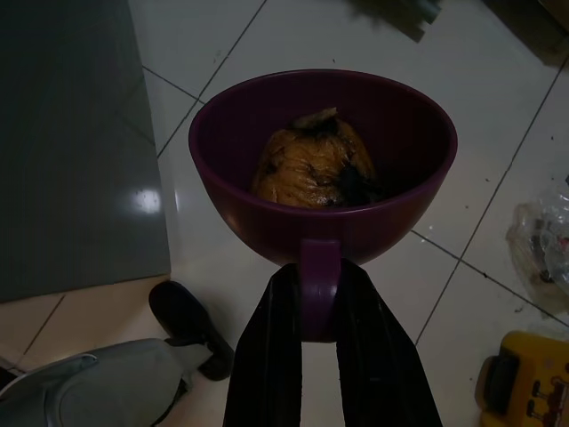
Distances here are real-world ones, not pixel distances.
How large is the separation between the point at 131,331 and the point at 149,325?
3.2 cm

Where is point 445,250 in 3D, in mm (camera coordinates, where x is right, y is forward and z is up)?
(307, 654, -78)

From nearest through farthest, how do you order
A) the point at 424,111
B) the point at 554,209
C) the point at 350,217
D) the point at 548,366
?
the point at 350,217 < the point at 424,111 < the point at 548,366 < the point at 554,209

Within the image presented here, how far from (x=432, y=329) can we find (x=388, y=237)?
62.6cm

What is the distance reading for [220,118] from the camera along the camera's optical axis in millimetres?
144

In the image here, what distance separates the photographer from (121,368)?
332mm

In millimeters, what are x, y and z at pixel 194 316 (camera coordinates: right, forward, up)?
(-145, 589, -180)

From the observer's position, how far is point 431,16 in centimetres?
61.7

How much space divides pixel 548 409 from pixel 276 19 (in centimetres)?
76.2

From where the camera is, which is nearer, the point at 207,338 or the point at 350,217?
the point at 350,217

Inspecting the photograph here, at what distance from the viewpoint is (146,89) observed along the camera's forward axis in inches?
24.92

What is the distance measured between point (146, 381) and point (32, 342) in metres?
0.356

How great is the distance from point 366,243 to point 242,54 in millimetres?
633

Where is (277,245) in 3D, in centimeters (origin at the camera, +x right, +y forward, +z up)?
(-0.1, 10.9, -1.1)

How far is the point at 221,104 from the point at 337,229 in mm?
79

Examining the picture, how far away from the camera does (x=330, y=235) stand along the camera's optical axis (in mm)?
97

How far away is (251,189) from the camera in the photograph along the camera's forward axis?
0.520 feet

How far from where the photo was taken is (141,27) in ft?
2.132

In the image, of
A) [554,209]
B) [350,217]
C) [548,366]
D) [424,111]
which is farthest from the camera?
[554,209]

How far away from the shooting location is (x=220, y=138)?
146 mm

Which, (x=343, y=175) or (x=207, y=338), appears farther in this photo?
(x=207, y=338)

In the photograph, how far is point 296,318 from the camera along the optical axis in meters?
0.083

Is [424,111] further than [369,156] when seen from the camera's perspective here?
No
